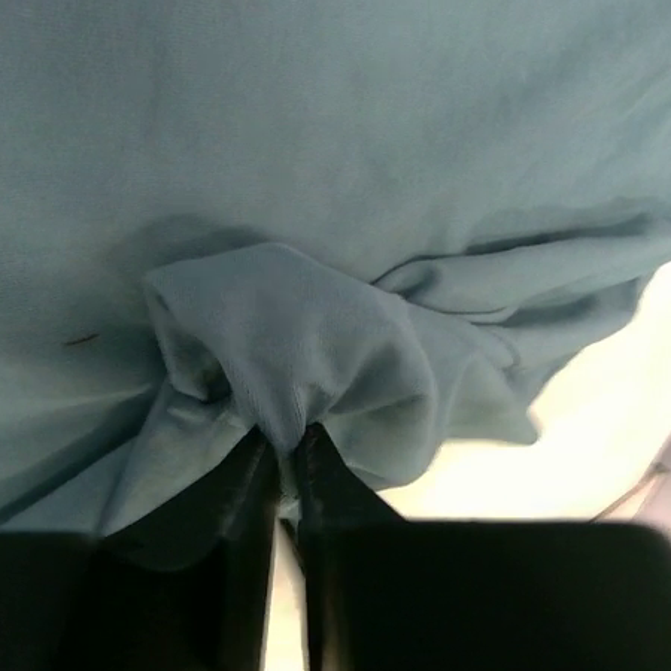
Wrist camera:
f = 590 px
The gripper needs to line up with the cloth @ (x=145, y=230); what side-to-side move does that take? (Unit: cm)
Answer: 3.1 to the left
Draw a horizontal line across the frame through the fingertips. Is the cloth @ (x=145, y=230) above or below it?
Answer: above
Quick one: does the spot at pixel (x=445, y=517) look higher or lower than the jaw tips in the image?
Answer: lower
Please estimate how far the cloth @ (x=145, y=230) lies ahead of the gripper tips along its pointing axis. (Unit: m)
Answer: 0.023
